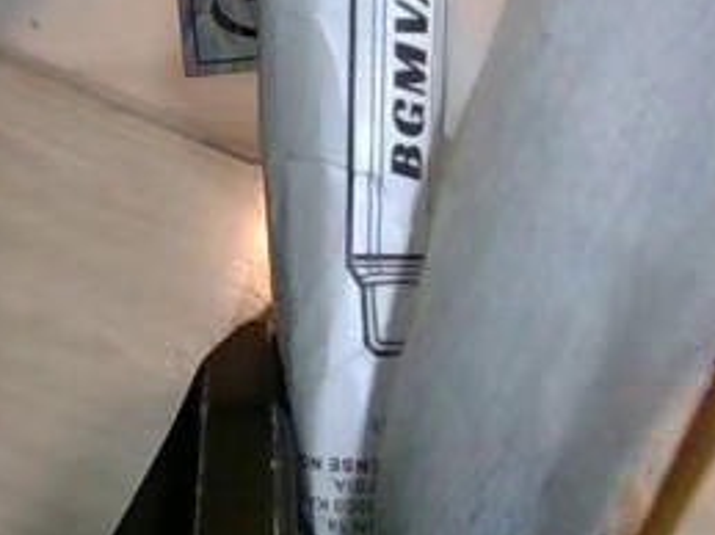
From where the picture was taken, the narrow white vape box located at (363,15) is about eight centimetres away.
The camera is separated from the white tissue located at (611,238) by seven centimetres.
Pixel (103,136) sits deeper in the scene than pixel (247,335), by ninety centimetres.
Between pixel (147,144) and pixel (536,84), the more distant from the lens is pixel (147,144).
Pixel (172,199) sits ninety-six centimetres from the camera.
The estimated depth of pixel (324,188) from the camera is eight centimetres.
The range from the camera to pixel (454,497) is seven centimetres.
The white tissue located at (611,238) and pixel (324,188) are two centimetres apart.
